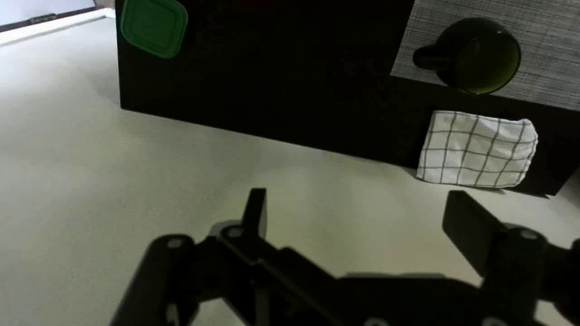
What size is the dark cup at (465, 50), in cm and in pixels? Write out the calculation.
Actual size ≈ 12.2 cm
Endpoints: (441, 35), (511, 78)
Size in the image = √((511 - 441)² + (78 - 35)²) = 82 px
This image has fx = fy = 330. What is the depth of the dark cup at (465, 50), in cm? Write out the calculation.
Depth = focal length · actual size / size in the image = 330 · 12.2 / 82 = 49.1 cm
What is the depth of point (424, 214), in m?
0.553
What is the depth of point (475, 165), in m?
0.640
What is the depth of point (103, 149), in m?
0.515
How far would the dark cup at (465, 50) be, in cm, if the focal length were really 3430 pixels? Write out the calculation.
Depth = focal length · actual size / size in the image = 3430 · 12.2 / 82 = 510.3 cm
